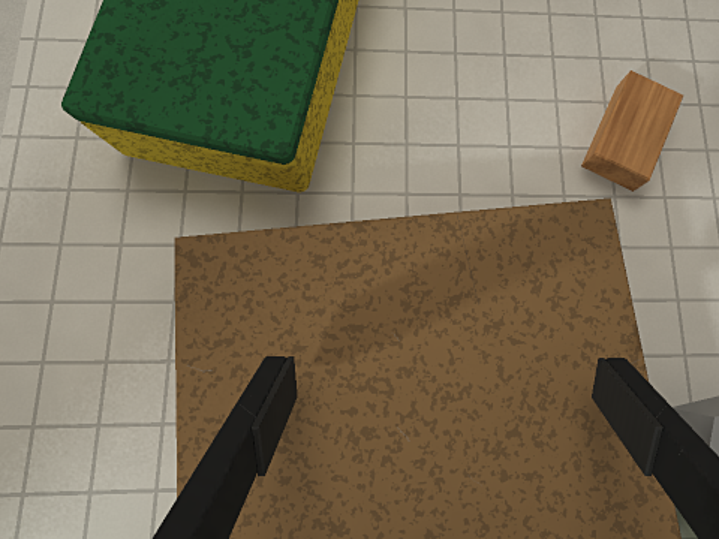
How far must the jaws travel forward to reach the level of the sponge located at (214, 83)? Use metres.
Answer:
roughly 0.04 m
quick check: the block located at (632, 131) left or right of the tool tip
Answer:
right
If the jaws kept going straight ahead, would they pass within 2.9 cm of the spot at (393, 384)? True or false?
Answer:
true
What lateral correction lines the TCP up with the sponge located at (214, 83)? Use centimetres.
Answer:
left: 6 cm
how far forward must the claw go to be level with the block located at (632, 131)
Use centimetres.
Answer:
roughly 6 cm
